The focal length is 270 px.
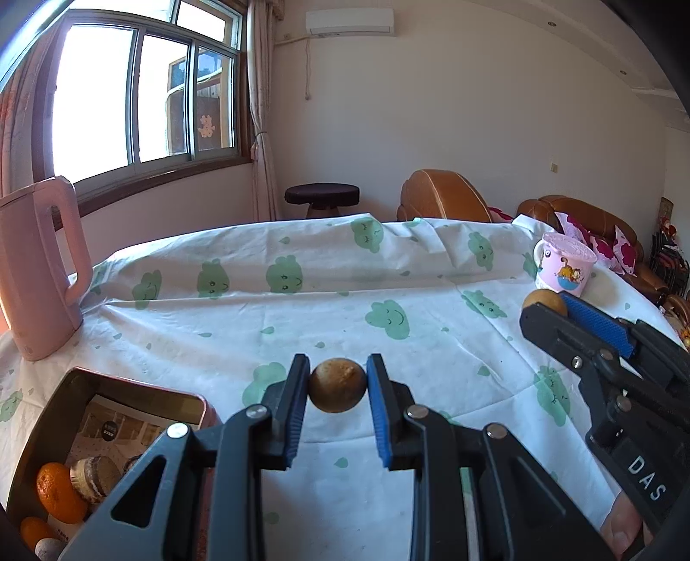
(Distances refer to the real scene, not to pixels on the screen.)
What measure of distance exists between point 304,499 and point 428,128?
2.505 metres

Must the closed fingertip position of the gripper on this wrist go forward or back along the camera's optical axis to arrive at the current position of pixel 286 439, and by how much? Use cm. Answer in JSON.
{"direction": "back", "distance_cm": 6.0}

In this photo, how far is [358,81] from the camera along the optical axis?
68.83 inches

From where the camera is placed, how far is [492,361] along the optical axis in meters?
0.206

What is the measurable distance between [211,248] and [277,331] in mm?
154

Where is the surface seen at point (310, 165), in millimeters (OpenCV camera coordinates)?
(-246, -1185, 2206)

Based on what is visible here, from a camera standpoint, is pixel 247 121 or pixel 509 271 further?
pixel 247 121

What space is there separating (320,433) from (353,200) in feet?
6.392

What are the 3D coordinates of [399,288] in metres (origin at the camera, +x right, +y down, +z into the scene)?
(0.076, -0.008, 0.319)

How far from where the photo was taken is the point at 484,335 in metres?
0.238

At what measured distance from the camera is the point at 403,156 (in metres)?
2.058

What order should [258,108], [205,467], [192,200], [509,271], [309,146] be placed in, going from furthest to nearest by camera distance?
[309,146] → [258,108] → [192,200] → [509,271] → [205,467]

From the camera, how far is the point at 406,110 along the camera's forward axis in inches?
72.09

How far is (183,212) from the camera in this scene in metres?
1.314

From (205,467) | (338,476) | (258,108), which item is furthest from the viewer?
(258,108)

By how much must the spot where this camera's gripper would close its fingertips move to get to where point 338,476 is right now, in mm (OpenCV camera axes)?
(1, 74, 1)

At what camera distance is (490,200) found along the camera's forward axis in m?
2.094

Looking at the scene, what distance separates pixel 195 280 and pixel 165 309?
0.054m

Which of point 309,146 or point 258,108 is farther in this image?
point 309,146

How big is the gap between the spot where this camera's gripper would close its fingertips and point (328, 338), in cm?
11.0

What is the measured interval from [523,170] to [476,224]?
2401mm

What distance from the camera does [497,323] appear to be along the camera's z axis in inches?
9.98

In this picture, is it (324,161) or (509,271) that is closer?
(509,271)

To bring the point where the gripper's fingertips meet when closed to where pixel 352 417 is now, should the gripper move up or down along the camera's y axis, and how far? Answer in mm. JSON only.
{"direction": "down", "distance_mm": 50}

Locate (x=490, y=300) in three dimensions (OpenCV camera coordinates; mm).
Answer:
(195, 7, 295)

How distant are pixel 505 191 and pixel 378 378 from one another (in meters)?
2.693

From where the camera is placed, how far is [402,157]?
206.3cm
